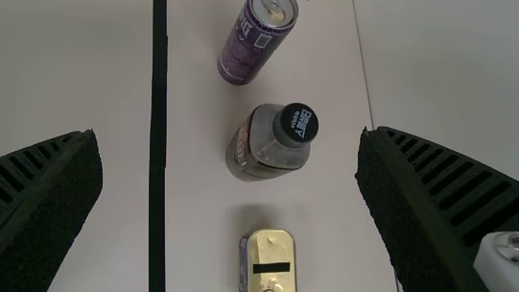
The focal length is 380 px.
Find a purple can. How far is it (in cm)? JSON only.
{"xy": [270, 12], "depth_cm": 39.0}
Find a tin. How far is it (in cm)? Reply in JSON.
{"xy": [268, 274], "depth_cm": 41.0}
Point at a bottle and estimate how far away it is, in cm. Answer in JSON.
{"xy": [270, 146], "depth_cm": 36.1}
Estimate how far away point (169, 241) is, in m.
0.432
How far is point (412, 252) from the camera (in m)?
0.079
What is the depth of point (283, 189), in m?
0.493
